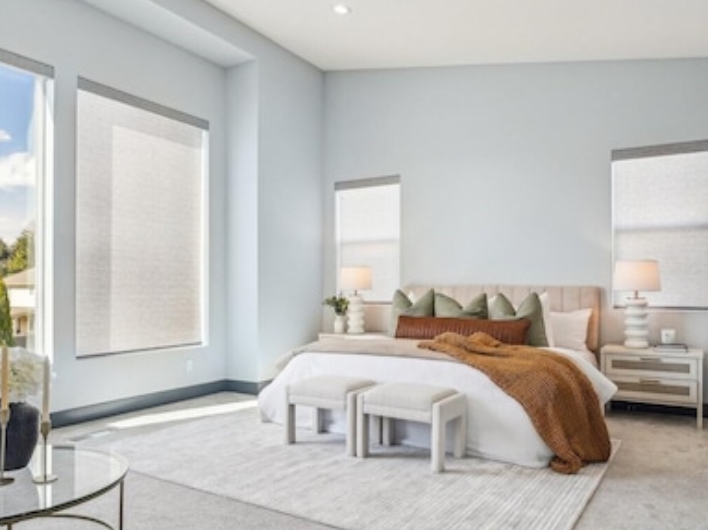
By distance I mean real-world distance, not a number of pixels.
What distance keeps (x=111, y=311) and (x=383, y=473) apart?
110 inches

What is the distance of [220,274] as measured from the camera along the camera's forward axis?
20.7ft

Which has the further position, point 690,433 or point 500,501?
point 690,433

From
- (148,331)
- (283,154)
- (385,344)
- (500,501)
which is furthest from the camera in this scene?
(283,154)

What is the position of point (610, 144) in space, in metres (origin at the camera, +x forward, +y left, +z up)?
(5.88, -2.30, 1.07)

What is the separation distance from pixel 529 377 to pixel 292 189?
366 cm

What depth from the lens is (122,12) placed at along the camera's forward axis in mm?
5184

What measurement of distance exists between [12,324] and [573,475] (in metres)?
3.86

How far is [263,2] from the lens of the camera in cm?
540

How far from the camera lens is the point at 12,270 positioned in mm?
4548

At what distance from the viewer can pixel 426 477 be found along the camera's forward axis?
3.52 meters

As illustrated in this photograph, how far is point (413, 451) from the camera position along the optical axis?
4.08 metres

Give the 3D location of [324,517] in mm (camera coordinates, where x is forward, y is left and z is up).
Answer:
(2892, 136, -1164)

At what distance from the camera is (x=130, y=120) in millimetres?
5458

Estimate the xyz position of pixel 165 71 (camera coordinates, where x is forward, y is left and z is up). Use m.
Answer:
(5.80, 1.68, 1.72)

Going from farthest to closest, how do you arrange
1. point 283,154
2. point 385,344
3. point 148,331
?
1. point 283,154
2. point 148,331
3. point 385,344

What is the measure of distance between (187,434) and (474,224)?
3449 millimetres

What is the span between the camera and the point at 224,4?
5.51 m

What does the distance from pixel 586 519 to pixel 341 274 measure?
4.10 meters

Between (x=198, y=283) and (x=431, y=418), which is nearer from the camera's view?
(x=431, y=418)

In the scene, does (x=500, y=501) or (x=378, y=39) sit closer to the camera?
(x=500, y=501)

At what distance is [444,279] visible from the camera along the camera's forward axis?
21.3 ft

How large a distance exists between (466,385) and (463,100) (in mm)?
3478
